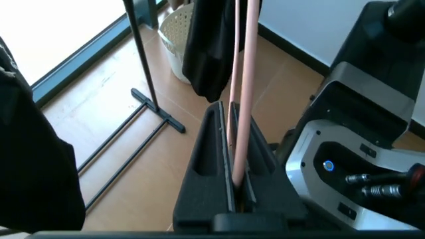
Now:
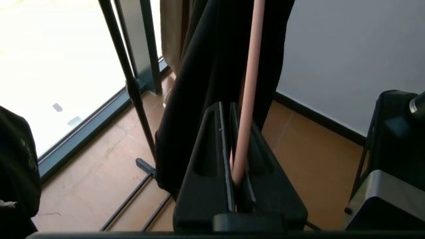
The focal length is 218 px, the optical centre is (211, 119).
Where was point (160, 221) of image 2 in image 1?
[153, 144]
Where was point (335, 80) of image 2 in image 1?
[335, 21]
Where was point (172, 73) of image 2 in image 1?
[170, 7]
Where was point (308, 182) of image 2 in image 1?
[294, 121]
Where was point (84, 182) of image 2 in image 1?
[82, 107]
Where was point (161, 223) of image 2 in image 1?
[154, 146]
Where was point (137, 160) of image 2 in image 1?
[132, 90]
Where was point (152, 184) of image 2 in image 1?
[147, 112]
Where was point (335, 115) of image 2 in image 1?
[331, 60]
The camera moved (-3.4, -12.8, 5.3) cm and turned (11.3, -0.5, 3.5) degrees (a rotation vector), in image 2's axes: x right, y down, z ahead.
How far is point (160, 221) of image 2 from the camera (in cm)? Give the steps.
In image 1: (153, 144)
Lens distortion: small
Without the rotation = (153, 144) rotated by (-11.3, 0.5, -3.5) degrees = (156, 193)
Parallax in y = 193 - 221 = -28 px
Pixels from centre = 193 - 119 = 74 px
Depth = (focal length × move down - pixels from centre × move ahead) / parallax = (218 × (-12.8) - 74 × 5.3) / (-28) = (-2790.4 - 392.2) / (-28) = -3182.6 / (-28) = 113.7 cm
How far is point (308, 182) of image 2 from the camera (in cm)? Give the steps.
In image 1: (294, 121)
Lens distortion: small
Without the rotation = (294, 121) rotated by (-11.3, 0.5, -3.5) degrees = (299, 159)
Parallax in y = 159 - 182 = -23 px
Pixels from centre = 159 - 119 = 40 px
Depth = (focal length × move down - pixels from centre × move ahead) / parallax = (218 × (-12.8) - 40 × 5.3) / (-23) = (-2790.4 - 212) / (-23) = -3002.4 / (-23) = 130.5 cm
